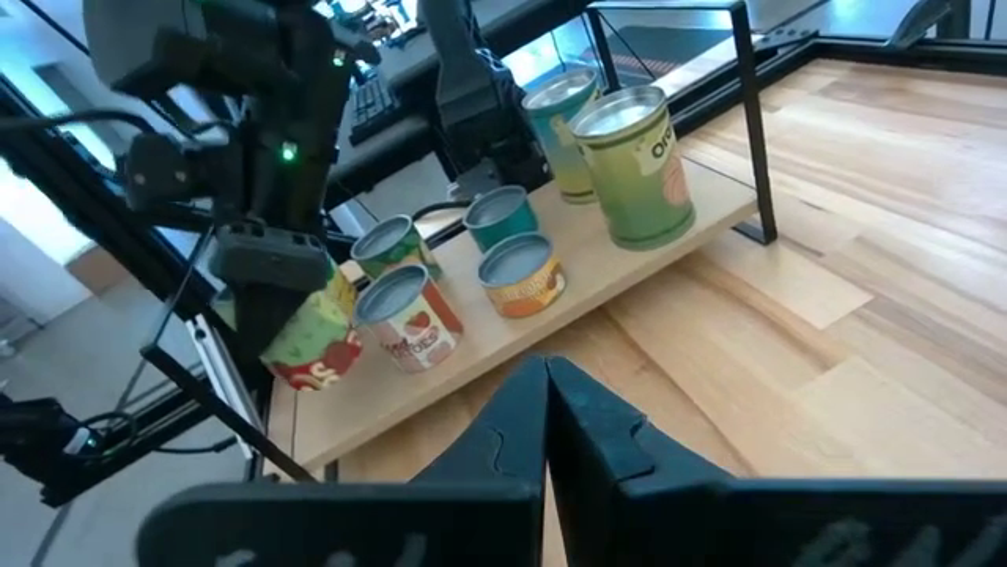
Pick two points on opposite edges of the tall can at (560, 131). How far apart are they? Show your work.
Real size ~ 10.8 cm
Opposite edges: (560, 74), (560, 192)
Size in the image = 192 - 74 = 118 px
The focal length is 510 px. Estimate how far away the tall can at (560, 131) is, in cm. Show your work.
Distance = focal length * real size / size in the image = 510 * 10.8 / 118 = 46.7 cm
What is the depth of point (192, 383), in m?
0.31
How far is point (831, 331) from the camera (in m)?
0.32
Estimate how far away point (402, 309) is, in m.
0.37
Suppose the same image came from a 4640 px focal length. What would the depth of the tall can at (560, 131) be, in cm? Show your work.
Distance = focal length * real size / size in the image = 4640 * 10.8 / 118 = 424.7 cm
